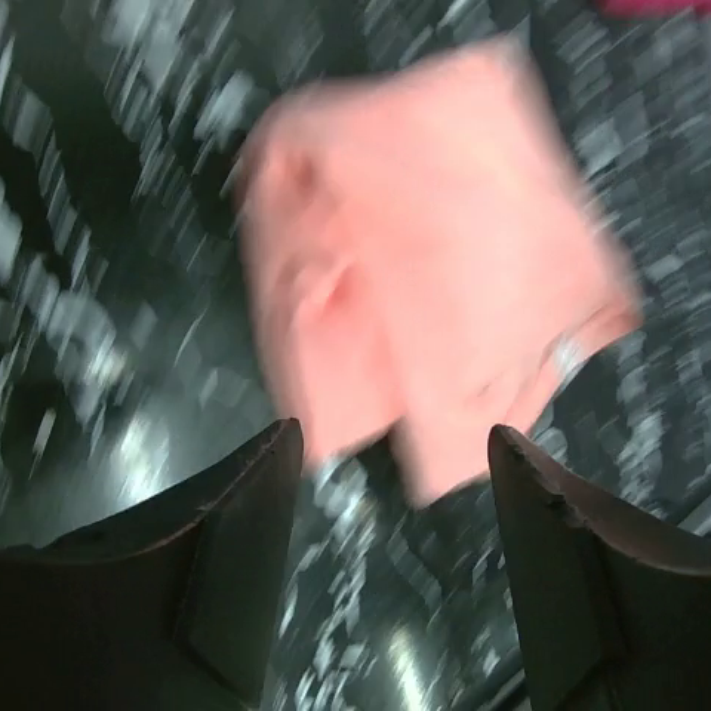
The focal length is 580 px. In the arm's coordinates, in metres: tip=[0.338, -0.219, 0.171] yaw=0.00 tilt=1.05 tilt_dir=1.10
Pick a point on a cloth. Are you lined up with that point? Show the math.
Cloth: at (424, 245)
Where the gripper would land if lowered straight down: (183, 403)
Gap right in the picture ≈ 0.115 m
Gap up in the picture ≈ 0.086 m
Picture right, in the arm's axes = (cos(yaw), sin(yaw)) = (cos(0.00), sin(0.00)) = (1.000, 0.000)
Picture up, in the arm's axes = (-sin(yaw), cos(yaw)) = (0.000, 1.000)
Move = gap right * picture right + gap up * picture up = 0.115 * (1.000, 0.000) + 0.086 * (0.000, 1.000) = (0.115, 0.086) m
New position = tip + move = (0.338, -0.219) + (0.115, 0.086) = (0.453, -0.133) m
Length of the move = sqrt(0.115^2 + 0.086^2) = 0.144 m
Lined up (within 0.02 m)? 0.144 >= 0.02, so no
